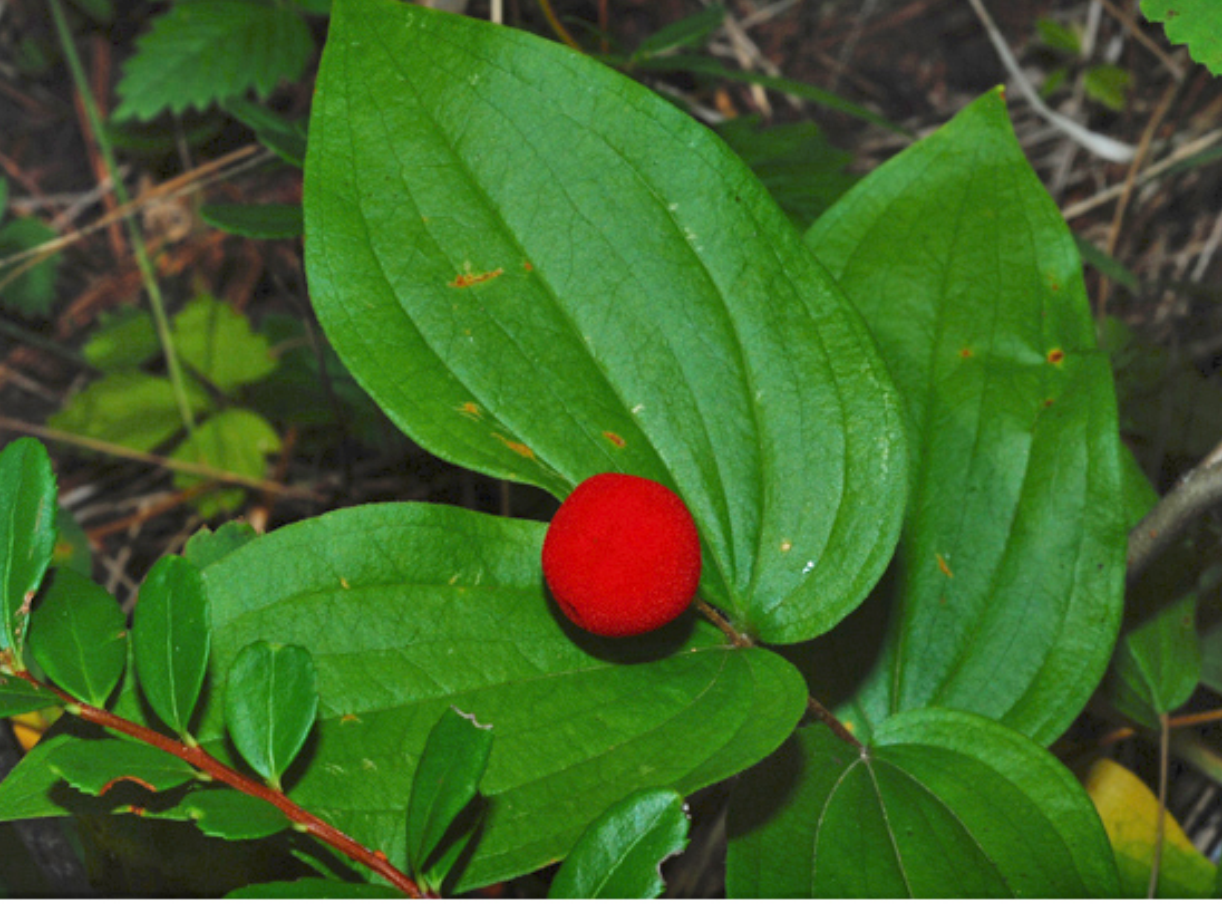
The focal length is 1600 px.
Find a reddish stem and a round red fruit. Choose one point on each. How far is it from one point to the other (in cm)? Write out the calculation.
Reddish stem: pixel (246, 788), depth ≈ 8.8 cm
Round red fruit: pixel (623, 556), depth ≈ 8.5 cm
Difference across the image ≈ 2.4 cm
Depth difference = 8.8 - 8.5 = 0.3 cm
Distance = sqrt(difference across the image^2 + depth difference^2) = sqrt(2.4^2 + 0.3^2) = 2.4 cm
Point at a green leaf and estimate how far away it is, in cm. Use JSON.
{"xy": [594, 304], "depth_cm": 9.7}
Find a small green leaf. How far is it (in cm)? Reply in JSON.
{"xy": [915, 817], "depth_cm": 9.8}
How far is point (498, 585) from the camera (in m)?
0.10
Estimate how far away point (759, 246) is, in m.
0.10
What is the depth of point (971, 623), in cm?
10.7
